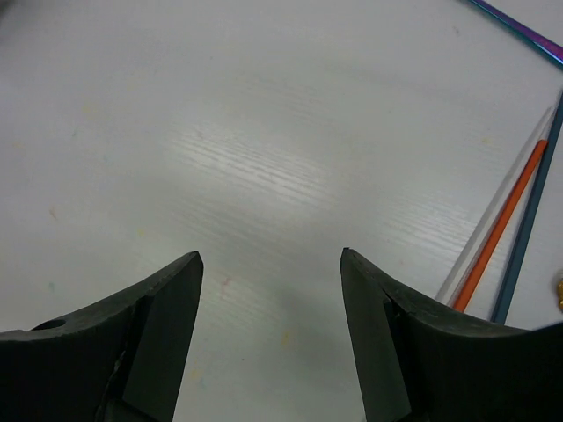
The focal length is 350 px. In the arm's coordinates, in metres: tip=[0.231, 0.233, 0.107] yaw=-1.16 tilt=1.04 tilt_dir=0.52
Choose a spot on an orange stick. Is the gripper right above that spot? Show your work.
Orange stick: at (478, 270)
Where the gripper would land: (299, 261)
Gap right in the image ≈ 0.110 m
Gap up in the image ≈ -0.009 m
Image right, in the arm's axes = (cos(yaw), sin(yaw)) = (cos(-1.16), sin(-1.16)) = (0.399, -0.917)
Image up, in the arm's axes = (-sin(yaw), cos(yaw)) = (0.917, 0.399)
Move = gap right · image right + gap up · image up = 0.110 · (0.399, -0.917) + (-0.009) · (0.917, 0.399) = (0.036, -0.104) m
Goal = tip + move = (0.231, 0.233) + (0.036, -0.104) = (0.267, 0.129) m
Distance to move = √(0.036² + (-0.104)²) = 0.110 m
Lined up (within 0.02 m)? 0.110 ≥ 0.02, so no
